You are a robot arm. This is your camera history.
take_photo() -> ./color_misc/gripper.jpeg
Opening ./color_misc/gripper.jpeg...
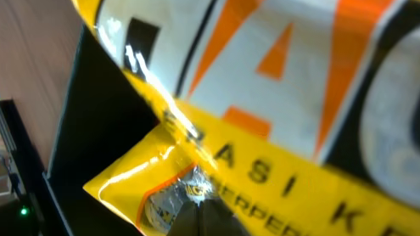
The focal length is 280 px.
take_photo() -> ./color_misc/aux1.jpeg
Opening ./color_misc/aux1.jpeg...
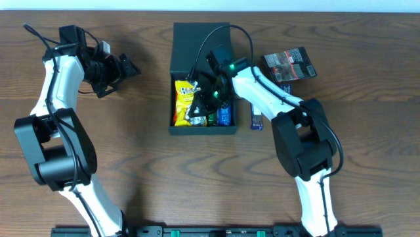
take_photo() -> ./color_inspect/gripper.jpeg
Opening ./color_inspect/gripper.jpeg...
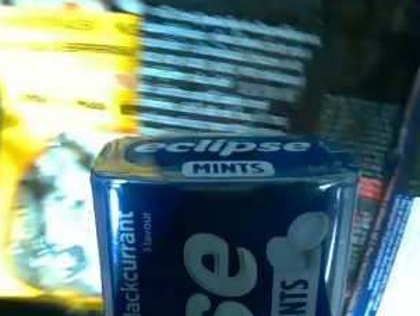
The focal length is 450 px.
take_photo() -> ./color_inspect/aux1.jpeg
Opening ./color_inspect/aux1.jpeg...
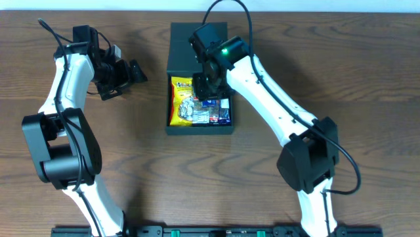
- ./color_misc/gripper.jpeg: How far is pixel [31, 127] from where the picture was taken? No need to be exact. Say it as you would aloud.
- Fifteen inches.
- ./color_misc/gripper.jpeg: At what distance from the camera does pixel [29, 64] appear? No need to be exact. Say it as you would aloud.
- Fourteen inches.
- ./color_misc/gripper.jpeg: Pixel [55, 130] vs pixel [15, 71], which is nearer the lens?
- Pixel [55, 130].
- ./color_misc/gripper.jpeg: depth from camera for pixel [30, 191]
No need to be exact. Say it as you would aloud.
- Fourteen inches.
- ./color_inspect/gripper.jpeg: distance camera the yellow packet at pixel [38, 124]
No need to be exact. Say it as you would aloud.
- Six inches.
